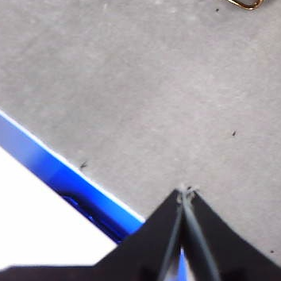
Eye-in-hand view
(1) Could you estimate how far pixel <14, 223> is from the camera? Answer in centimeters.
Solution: around 36.0 cm
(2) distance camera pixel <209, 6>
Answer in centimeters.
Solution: around 43.5 cm
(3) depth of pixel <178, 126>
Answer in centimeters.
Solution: around 38.7 cm
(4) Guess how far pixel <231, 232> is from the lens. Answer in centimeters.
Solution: around 9.6 cm
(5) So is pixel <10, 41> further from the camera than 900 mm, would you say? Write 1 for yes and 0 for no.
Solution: 0
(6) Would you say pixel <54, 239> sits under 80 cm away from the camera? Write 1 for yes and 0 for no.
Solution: 1
